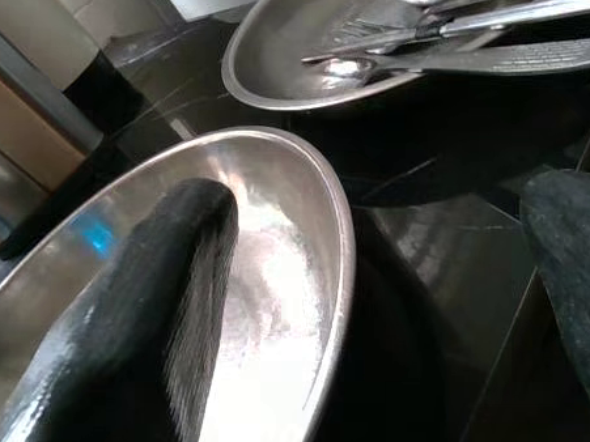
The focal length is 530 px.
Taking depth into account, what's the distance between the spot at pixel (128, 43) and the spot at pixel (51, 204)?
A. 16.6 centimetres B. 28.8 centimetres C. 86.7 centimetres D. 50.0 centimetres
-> B. 28.8 centimetres
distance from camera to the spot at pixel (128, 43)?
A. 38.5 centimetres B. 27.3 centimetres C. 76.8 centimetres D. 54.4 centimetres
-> D. 54.4 centimetres
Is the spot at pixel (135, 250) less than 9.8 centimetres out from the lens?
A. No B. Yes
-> B. Yes
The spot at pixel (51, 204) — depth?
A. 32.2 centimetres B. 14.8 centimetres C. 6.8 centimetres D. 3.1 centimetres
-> A. 32.2 centimetres
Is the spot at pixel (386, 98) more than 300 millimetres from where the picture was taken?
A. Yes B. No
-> B. No
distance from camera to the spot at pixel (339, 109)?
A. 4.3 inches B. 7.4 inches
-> B. 7.4 inches
